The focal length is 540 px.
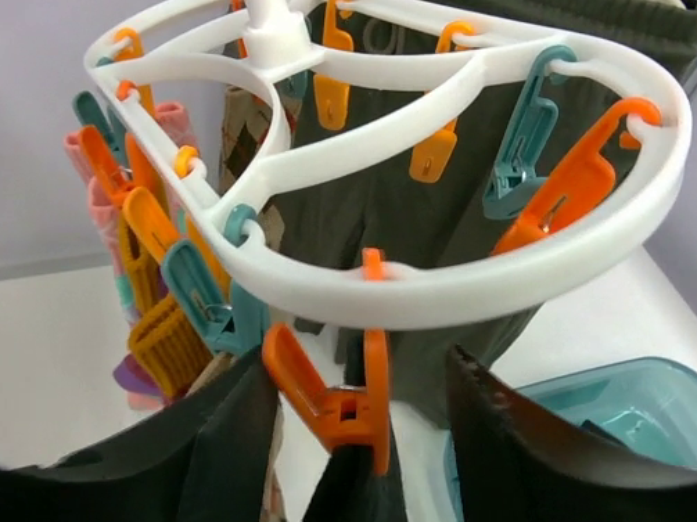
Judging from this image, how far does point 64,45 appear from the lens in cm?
52.9

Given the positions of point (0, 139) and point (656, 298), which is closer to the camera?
point (0, 139)

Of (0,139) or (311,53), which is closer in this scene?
(311,53)

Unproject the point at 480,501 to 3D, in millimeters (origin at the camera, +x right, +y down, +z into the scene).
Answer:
(23, 43, 93)

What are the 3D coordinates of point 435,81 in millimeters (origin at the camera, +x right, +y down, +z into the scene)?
(28, -57, 175)

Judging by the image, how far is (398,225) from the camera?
0.525m

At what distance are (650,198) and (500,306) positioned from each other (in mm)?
38

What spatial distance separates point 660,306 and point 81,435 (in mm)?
818

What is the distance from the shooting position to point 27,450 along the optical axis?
55.8cm

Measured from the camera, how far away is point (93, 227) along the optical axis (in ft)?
2.295

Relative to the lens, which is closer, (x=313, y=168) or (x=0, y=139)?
(x=313, y=168)

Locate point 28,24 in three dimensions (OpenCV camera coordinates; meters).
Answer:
(-0.294, -0.217, 0.506)

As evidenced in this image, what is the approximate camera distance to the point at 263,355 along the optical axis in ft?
0.430

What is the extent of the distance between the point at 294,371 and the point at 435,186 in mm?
362

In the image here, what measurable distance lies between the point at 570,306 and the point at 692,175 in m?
0.300

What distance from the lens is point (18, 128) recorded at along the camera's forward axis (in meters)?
0.573

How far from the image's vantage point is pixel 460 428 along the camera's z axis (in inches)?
4.40

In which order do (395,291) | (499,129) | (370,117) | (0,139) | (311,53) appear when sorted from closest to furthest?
(395,291) < (311,53) < (499,129) < (370,117) < (0,139)

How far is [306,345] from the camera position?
68.8 centimetres

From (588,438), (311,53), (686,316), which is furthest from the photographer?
(686,316)

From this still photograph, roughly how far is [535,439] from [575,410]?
65.4 cm

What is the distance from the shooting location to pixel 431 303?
10.8 cm

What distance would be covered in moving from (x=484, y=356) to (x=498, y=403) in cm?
46.1
